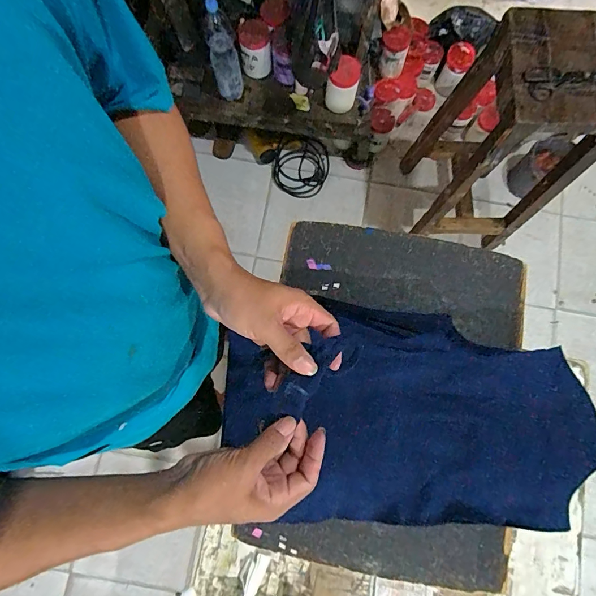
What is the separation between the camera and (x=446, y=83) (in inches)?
61.48

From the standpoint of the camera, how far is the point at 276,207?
1.574 metres

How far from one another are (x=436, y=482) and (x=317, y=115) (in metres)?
1.226

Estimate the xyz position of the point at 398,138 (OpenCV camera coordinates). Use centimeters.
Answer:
(43.9, -69.3, 162.1)

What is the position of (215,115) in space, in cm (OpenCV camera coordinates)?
(-30.5, -67.6, 138.1)

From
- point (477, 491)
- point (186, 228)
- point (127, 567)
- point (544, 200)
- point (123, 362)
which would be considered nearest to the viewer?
point (123, 362)

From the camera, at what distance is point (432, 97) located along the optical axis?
5.350 feet

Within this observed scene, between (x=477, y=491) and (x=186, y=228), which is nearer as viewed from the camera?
(x=186, y=228)

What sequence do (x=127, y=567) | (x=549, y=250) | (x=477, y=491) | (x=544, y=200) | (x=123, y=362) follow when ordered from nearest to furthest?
(x=123, y=362), (x=477, y=491), (x=544, y=200), (x=127, y=567), (x=549, y=250)

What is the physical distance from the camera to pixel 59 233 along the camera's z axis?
0.795 feet

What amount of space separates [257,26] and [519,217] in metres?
1.052

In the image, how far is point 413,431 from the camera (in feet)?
1.990

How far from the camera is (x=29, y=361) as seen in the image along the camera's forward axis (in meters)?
0.239

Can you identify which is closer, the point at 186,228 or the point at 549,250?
the point at 186,228

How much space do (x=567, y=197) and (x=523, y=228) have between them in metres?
0.240

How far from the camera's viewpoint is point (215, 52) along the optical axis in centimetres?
113.0

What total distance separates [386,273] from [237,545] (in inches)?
20.77

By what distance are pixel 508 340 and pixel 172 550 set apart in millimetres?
1267

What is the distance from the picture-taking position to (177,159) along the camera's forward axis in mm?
377

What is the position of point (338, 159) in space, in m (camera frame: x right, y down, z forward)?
(0.173, -0.584, 1.575)

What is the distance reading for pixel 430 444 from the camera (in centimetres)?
60.0

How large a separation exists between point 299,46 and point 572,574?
1.435 m

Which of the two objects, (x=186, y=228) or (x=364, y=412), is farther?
(x=364, y=412)
